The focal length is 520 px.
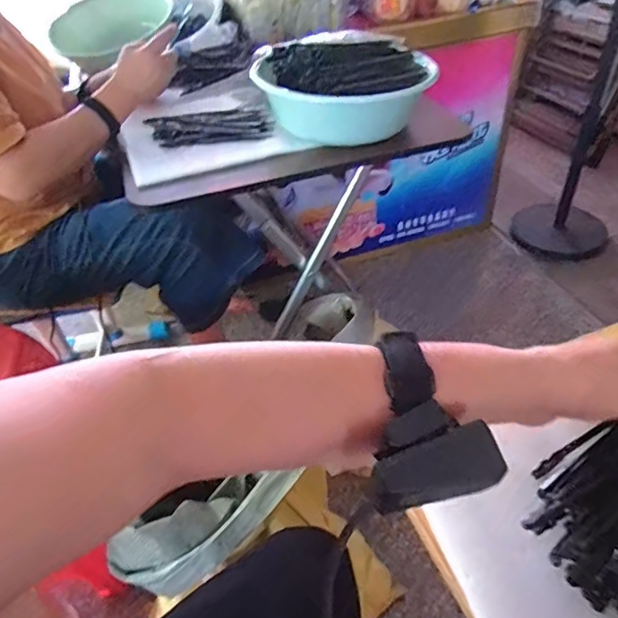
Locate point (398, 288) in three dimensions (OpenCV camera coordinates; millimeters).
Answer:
(288, -65, 1672)

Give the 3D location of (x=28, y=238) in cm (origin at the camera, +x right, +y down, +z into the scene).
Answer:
(-51.2, -12.8, 94.2)

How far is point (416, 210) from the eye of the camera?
1707 millimetres

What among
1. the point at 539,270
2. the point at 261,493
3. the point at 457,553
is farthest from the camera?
the point at 539,270

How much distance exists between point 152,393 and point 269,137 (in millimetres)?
721

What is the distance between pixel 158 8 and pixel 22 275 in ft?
2.57

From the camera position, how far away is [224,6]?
1.31 meters

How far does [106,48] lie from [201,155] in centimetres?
58.6

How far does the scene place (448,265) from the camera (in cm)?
173.4

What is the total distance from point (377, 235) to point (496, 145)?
1.532ft

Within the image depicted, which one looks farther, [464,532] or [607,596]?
[464,532]

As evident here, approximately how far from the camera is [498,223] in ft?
5.92

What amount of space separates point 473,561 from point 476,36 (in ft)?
4.68

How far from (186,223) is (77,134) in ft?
0.75

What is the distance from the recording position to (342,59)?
0.82 m

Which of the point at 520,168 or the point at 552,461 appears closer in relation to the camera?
the point at 552,461

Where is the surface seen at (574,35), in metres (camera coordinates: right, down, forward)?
(1.103, -1.137, 2.147)

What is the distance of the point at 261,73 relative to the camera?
863 mm

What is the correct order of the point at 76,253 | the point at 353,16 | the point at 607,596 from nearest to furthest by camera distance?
the point at 607,596, the point at 76,253, the point at 353,16

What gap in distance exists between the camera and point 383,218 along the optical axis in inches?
66.57

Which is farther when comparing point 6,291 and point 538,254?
point 538,254

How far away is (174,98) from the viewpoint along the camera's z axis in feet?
3.39

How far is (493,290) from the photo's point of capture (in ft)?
5.47
